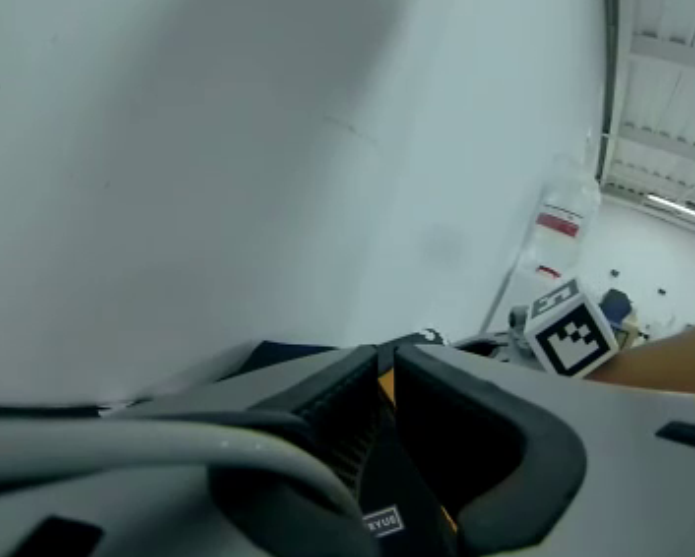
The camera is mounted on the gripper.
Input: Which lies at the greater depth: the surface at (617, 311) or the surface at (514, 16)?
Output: The surface at (617, 311).
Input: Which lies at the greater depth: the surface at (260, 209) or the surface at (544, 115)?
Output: The surface at (544, 115).
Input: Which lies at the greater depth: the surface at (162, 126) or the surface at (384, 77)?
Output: The surface at (384, 77).
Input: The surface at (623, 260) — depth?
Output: 171.4 inches.
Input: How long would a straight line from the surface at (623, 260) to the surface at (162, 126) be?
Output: 266.8 inches.
